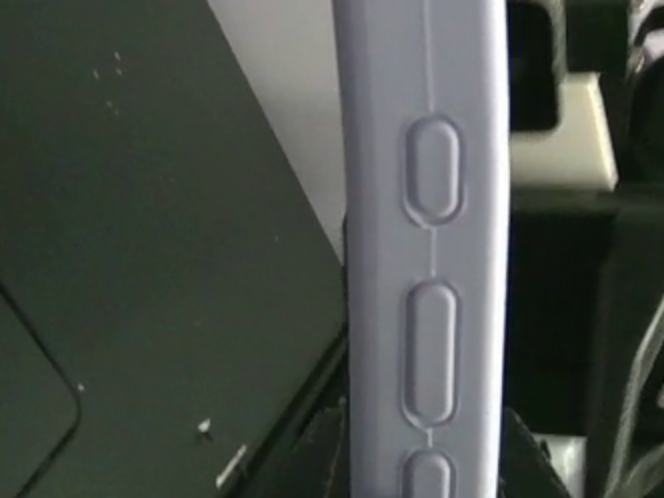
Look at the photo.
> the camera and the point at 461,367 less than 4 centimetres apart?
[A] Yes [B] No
B
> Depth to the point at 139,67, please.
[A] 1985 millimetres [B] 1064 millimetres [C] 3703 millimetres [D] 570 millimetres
D
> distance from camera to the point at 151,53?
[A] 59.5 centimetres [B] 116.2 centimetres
A
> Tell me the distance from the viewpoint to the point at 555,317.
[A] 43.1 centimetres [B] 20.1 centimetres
B
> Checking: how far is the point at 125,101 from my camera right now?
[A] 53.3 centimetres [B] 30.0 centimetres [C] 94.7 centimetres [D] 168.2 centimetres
A
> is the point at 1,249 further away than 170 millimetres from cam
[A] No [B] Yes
B
